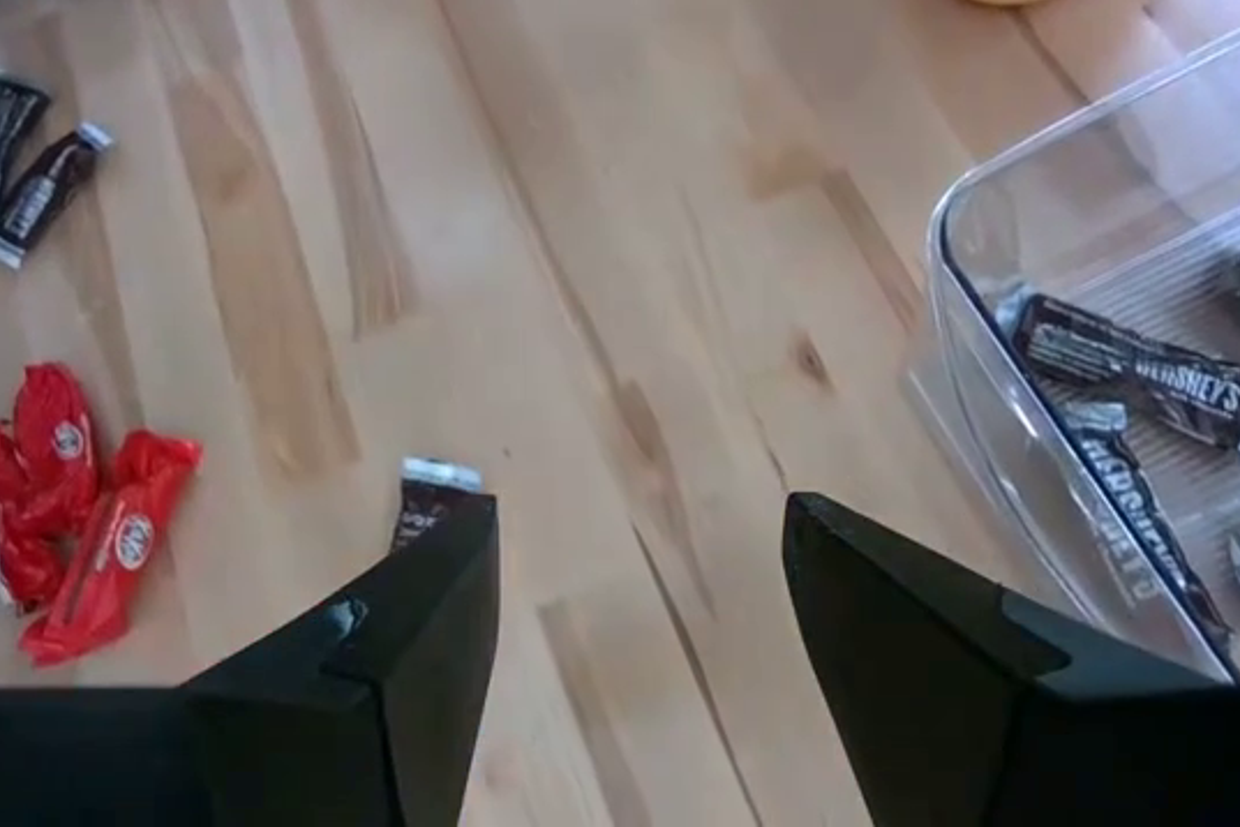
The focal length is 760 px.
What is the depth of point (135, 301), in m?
0.332
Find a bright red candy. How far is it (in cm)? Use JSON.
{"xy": [84, 622], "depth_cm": 27.3}
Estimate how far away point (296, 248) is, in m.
0.326
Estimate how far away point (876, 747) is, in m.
0.082
